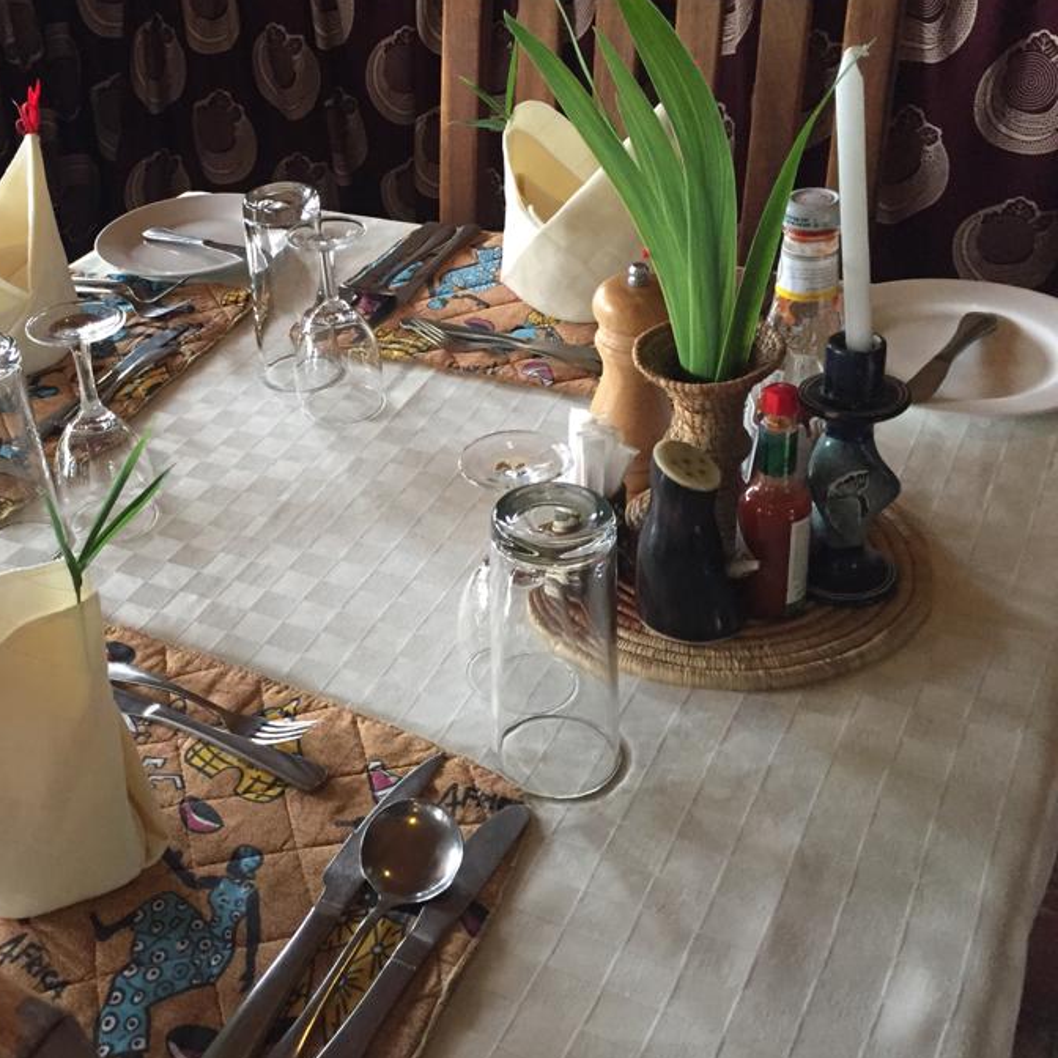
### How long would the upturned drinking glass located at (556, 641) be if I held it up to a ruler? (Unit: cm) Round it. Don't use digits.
Sixteen centimetres

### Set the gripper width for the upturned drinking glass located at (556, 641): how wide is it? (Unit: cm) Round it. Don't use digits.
Six centimetres

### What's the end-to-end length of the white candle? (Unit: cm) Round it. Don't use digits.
Fifteen centimetres

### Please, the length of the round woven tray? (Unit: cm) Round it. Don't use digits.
Nineteen centimetres

